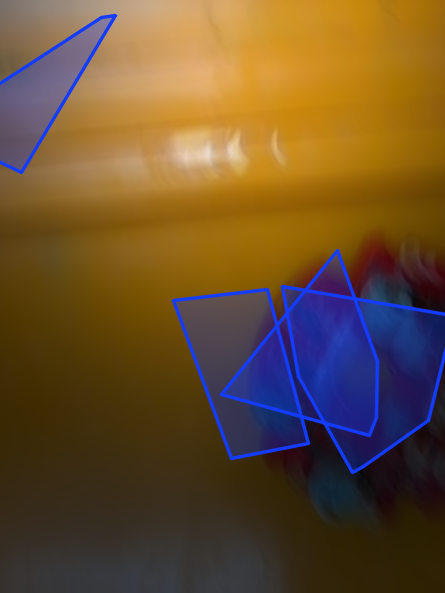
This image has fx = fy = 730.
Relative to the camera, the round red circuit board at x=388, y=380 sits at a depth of 24 centimeters.
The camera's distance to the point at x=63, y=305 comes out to 25 centimeters.
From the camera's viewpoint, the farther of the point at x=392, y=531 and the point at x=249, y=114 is the point at x=392, y=531.
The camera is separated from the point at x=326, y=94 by 16 centimeters.
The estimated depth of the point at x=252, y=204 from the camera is 23 centimeters.
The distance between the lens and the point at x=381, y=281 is 23 centimeters.
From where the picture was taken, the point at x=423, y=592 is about 27 centimeters away.
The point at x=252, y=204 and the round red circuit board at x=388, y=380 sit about 8 centimeters from each other.
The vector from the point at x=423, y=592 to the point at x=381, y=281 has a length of 13 centimeters.
